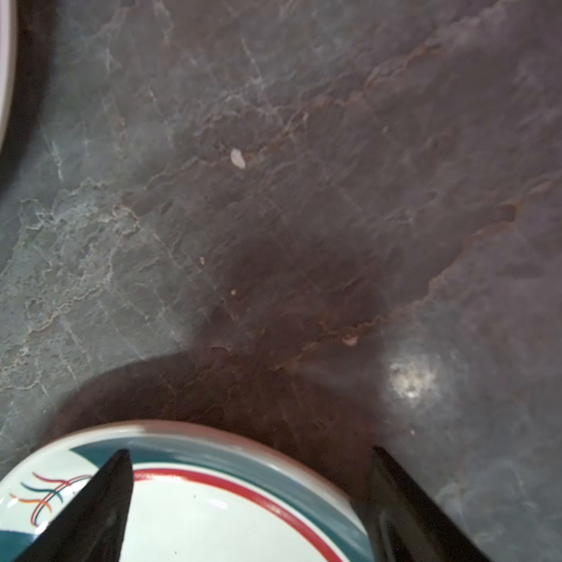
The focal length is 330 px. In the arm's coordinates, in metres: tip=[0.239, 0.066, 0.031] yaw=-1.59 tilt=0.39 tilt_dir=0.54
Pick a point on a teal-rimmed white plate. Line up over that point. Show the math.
Teal-rimmed white plate: at (235, 516)
Where the gripper would land: (254, 428)
Offset right in the image ≈ -0.005 m
Offset up in the image ≈ -0.027 m
Image right, in the arm's axes = (cos(yaw), sin(yaw)) = (cos(-1.59), sin(-1.59)) = (-0.019, -1.000)
Image up, in the arm's axes = (-sin(yaw), cos(yaw)) = (1.000, -0.019)
Move = offset right × image right + offset up × image up = -0.005 × (-0.019, -1.000) + (-0.027) × (1.000, -0.019) = (-0.027, 0.006) m
New position = tip + move = (0.239, 0.066) + (-0.027, 0.006) = (0.212, 0.072) m
Distance to move = √((-0.027)² + 0.006²) = 0.028 m
Lined up already (within 0.02 m)? 0.028 ≥ 0.02, so no
